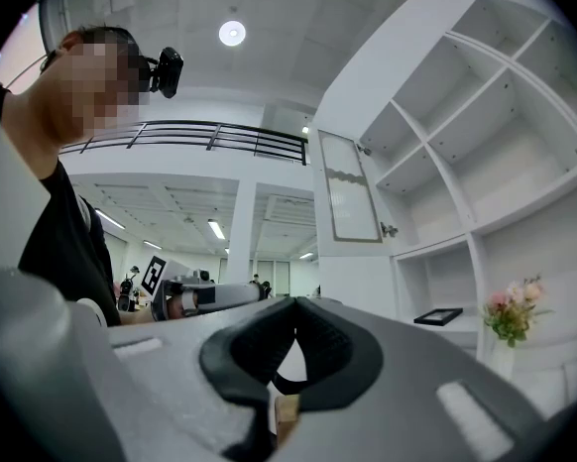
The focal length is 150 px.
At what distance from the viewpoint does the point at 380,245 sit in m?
0.486

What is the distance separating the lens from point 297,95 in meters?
2.841

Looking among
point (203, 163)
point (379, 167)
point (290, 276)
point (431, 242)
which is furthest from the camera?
point (290, 276)

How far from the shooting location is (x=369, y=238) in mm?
484

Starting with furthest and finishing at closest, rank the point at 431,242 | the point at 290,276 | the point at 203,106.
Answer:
the point at 290,276
the point at 203,106
the point at 431,242

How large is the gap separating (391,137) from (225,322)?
3.336 feet

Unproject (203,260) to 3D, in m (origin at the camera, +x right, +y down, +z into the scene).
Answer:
(-3.470, 1.220, 5.691)

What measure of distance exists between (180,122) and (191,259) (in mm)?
5114

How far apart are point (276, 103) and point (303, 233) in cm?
325.4

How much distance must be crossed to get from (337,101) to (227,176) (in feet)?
5.431

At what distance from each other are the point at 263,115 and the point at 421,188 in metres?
3.527

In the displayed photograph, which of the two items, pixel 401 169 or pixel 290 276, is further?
pixel 290 276

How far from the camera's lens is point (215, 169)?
1.728 meters

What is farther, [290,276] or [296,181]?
[290,276]

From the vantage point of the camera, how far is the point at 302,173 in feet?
6.633

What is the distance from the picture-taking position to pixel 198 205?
2776mm

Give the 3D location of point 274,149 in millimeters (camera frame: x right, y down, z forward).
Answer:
(-267, -1452, 2444)

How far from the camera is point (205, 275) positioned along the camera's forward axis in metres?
0.245

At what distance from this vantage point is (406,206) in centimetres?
62.6

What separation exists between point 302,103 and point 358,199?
11.749 ft

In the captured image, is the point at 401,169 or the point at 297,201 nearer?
the point at 401,169

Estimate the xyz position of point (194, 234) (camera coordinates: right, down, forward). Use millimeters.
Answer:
(-2735, 123, 4008)

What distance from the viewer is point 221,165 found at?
1760 mm
